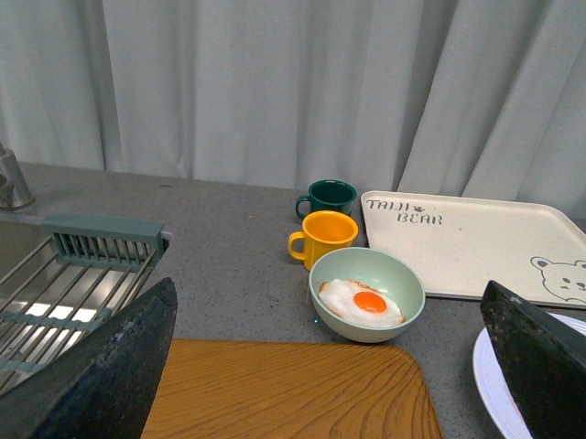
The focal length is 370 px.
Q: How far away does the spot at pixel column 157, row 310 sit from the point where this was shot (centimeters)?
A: Somewhere near 8.5 cm.
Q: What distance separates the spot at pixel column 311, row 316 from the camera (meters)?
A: Depth: 0.451 m.
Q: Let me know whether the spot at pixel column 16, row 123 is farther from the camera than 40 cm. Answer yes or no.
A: yes
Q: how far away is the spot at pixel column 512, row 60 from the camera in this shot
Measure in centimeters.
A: Roughly 56.8 cm.
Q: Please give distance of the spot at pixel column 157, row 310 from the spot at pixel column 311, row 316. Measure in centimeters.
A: Just about 38.2 cm.
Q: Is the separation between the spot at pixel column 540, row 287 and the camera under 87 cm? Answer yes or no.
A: yes
